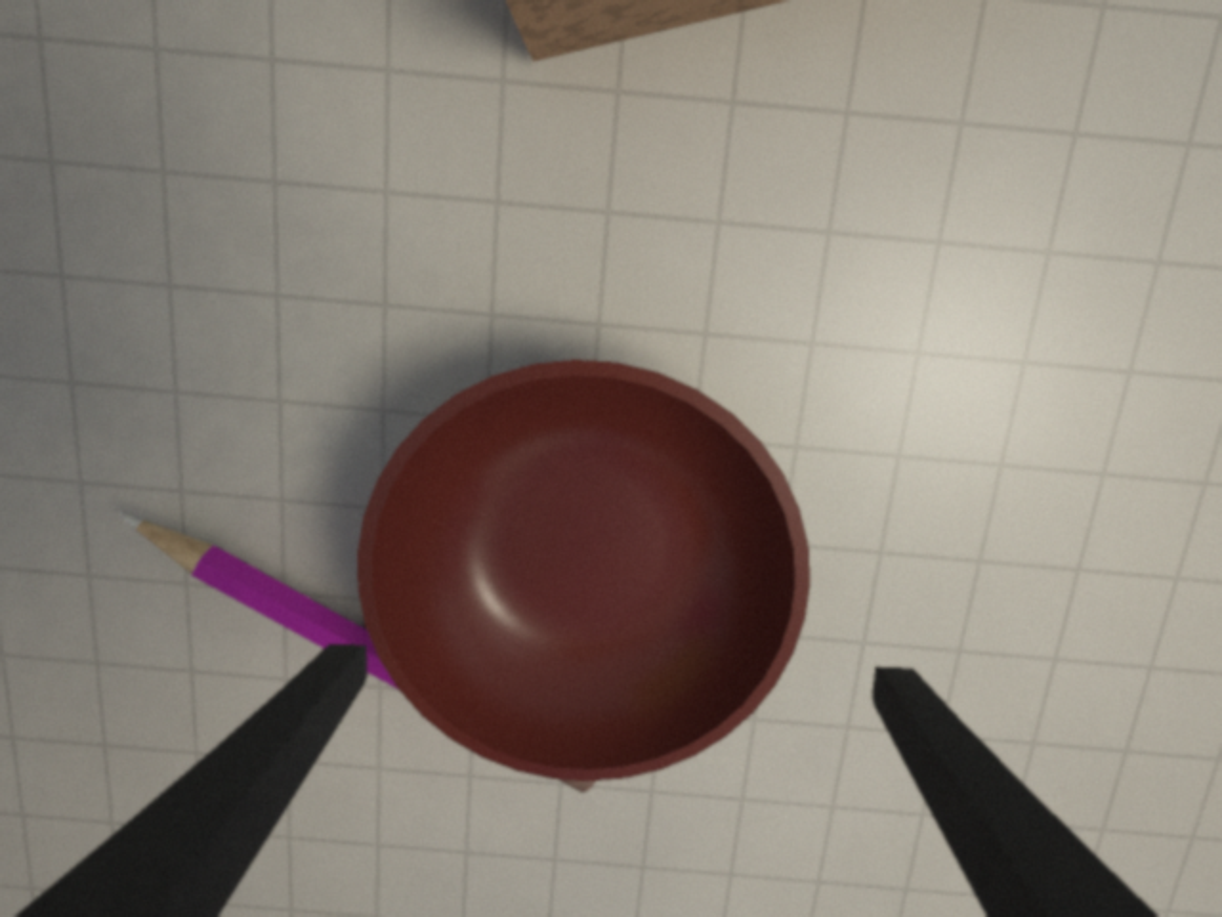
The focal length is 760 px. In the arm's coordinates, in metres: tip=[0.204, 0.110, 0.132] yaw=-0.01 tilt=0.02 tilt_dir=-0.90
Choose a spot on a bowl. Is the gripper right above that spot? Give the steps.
Bowl: at (583, 570)
Where the gripper would land: (620, 498)
Gap right in the image ≈ -0.008 m
Gap up in the image ≈ -0.018 m
Image right, in the arm's axes = (cos(yaw), sin(yaw)) = (cos(-0.01), sin(-0.01)) = (1.000, -0.010)
Image up, in the arm's axes = (-sin(yaw), cos(yaw)) = (0.010, 1.000)
Move = gap right · image right + gap up · image up = -0.008 · (1.000, -0.010) + (-0.018) · (0.010, 1.000) = (-0.008, -0.018) m
Goal = tip + move = (0.204, 0.110) + (-0.008, -0.018) = (0.196, 0.092) m
Distance to move = √((-0.008)² + (-0.018)²) = 0.01970 m
Lined up (within 0.02 m)? 0.01970 < 0.02, so yes
